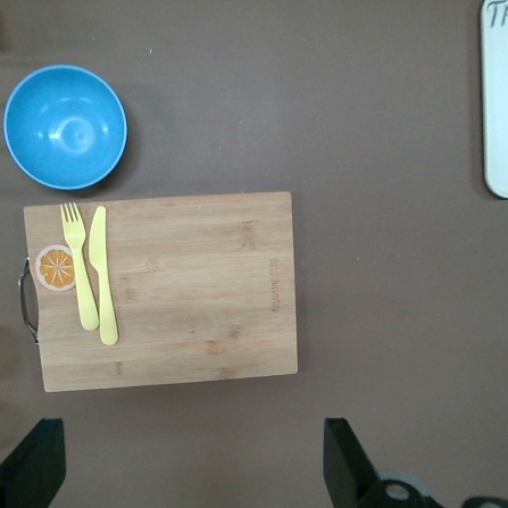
pre-approach fingertip alignment for the orange seen at (53, 263) - left: 197 millimetres; up: 27 millimetres
the pale yellow knife seen at (97, 244) horizontal side vs hand - left
fingertips to the cutting board seen at (202, 267) along approach axis - 393 millimetres
